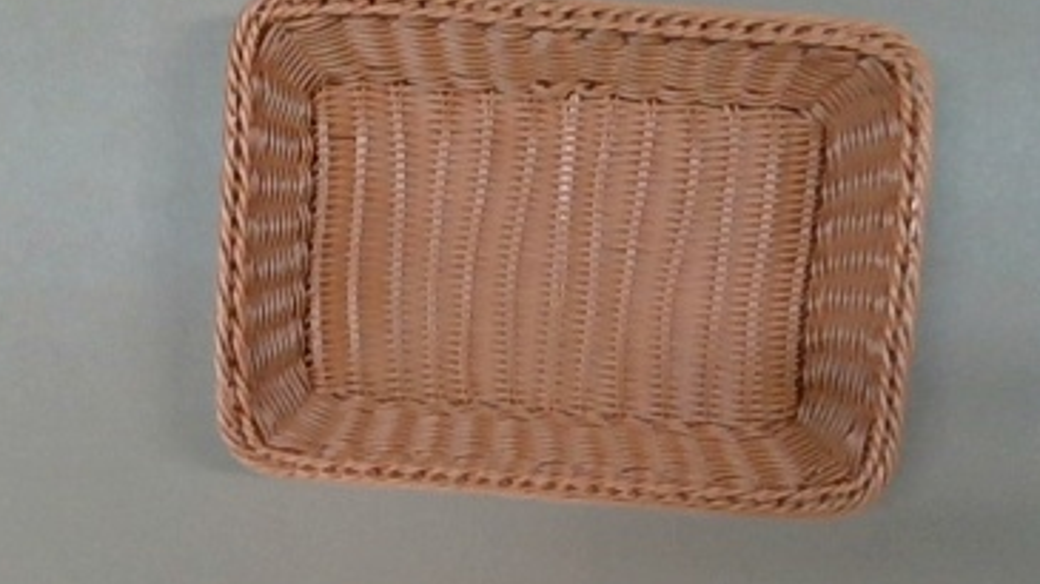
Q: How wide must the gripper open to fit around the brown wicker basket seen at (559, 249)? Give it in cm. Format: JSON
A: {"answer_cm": 24.1}
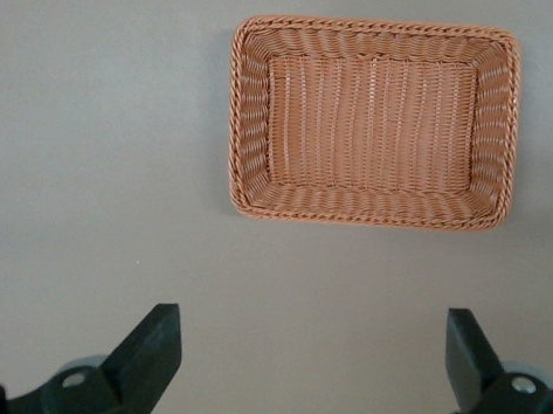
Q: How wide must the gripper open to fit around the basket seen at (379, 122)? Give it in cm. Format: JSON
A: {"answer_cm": 24.1}
